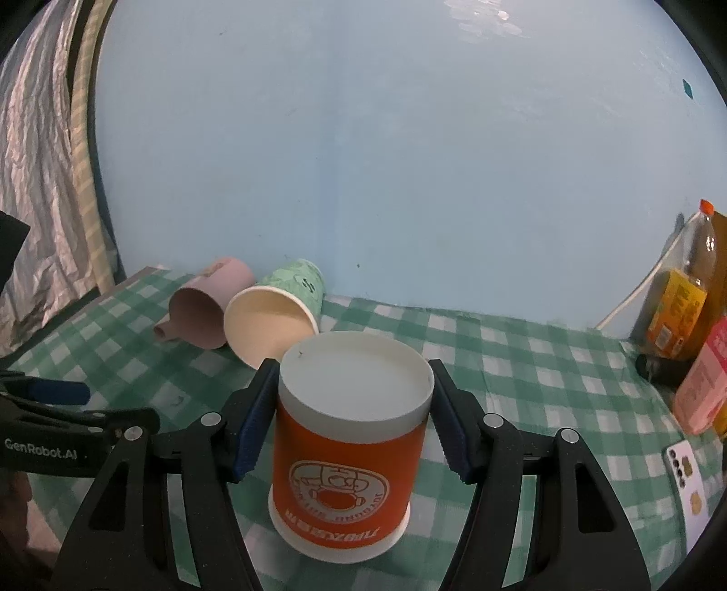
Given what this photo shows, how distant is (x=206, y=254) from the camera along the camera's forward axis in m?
0.402

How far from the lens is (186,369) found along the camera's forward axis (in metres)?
0.233

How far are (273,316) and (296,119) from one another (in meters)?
0.230

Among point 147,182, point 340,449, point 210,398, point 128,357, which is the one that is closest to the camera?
point 340,449

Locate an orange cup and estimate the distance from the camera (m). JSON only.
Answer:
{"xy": [348, 455], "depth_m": 0.079}

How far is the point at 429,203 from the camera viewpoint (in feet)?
0.981

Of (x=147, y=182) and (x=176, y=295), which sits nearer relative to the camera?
(x=176, y=295)

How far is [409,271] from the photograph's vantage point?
343 mm

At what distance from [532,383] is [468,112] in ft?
0.973

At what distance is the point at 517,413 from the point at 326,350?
8.07 inches

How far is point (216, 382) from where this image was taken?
22.6 centimetres

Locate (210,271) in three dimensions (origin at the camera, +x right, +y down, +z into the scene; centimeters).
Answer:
(-14.8, -2.4, 26.7)

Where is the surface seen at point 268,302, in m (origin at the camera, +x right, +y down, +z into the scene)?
(-0.072, 0.007, 0.235)

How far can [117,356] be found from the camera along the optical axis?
22.8 centimetres

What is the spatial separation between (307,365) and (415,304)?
10.97 inches

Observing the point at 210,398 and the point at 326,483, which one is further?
the point at 210,398

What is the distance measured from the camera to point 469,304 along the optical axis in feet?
1.129

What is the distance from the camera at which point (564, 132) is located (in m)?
0.213

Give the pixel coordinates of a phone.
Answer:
[689, 482]
